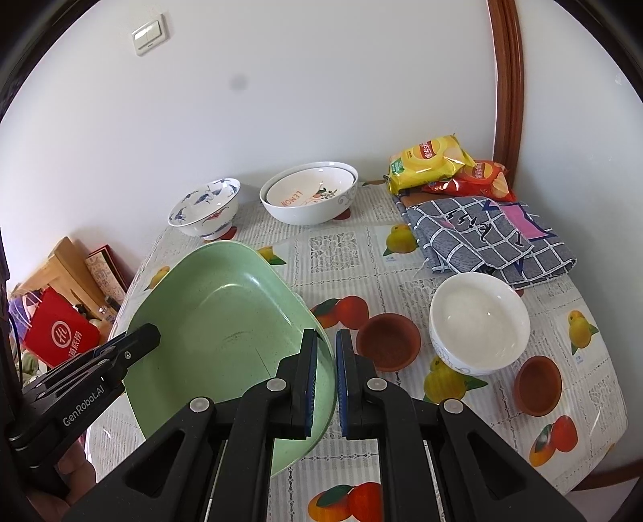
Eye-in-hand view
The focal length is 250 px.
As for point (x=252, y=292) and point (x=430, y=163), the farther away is point (x=430, y=163).
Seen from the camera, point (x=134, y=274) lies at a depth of 72.8 cm.
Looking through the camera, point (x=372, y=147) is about 52.1 cm away.
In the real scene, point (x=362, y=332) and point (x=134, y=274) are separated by 88.9 cm, point to point.
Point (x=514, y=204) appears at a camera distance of 35.6 cm.
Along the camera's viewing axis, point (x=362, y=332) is 26.9 cm out.
